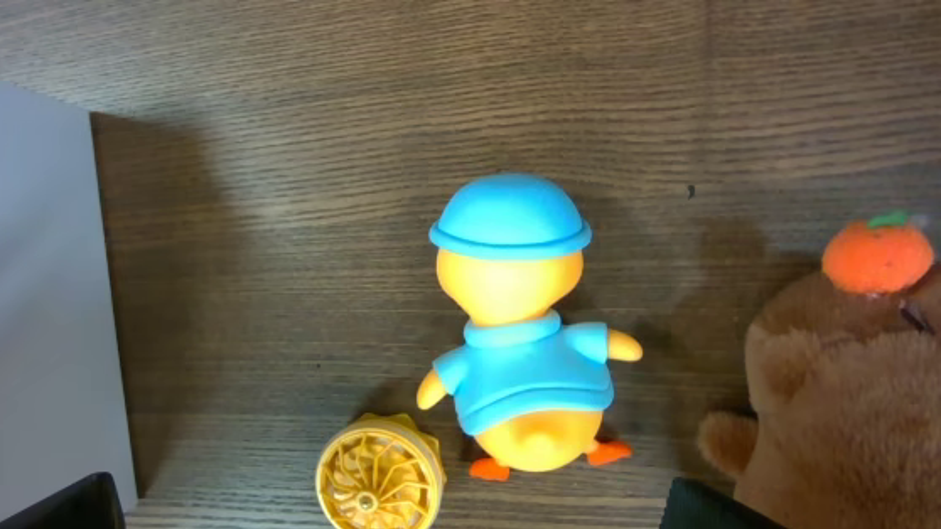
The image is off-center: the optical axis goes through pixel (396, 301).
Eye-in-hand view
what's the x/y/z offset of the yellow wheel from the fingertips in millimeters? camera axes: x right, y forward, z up (-6, 118, -34)
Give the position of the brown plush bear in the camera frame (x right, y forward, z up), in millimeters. (117, 146, -43)
